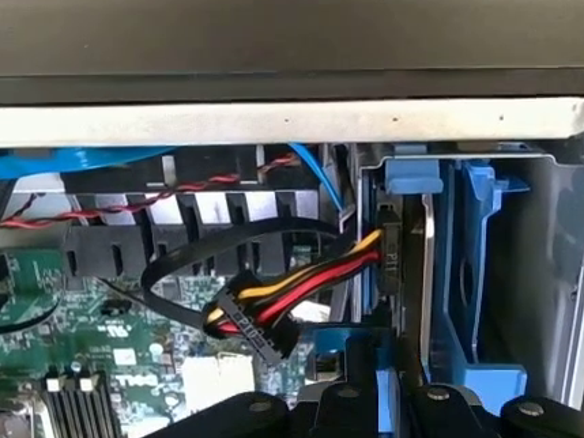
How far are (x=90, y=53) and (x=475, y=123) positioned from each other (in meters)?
0.100

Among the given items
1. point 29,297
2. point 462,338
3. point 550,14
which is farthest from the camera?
point 29,297

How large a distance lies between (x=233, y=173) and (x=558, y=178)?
0.120 m

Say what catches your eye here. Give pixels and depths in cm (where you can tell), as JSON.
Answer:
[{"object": "twisted red-and-black cable", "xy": [79, 215]}, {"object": "green motherboard", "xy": [53, 348], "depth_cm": 35.8}, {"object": "open computer case", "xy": [313, 120], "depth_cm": 14.0}, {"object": "disk", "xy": [403, 282], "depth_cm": 17.4}]

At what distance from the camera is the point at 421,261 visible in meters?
0.173

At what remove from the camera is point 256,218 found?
23.0 cm

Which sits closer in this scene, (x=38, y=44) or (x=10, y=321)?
(x=38, y=44)

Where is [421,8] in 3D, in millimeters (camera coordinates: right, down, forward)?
(32, -52, 128)

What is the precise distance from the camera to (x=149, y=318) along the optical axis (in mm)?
345

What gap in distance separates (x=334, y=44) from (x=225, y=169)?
90 millimetres

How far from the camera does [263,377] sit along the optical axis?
0.354 metres

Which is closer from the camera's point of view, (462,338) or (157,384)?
(462,338)

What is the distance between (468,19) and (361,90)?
1.25 inches

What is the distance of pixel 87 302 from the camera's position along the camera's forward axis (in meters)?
0.344

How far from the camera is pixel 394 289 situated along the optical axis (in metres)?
0.172

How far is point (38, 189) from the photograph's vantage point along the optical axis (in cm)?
22.9

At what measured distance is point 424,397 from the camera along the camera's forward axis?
0.336 ft

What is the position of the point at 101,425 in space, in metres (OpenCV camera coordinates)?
(-0.128, 0.139, 0.375)
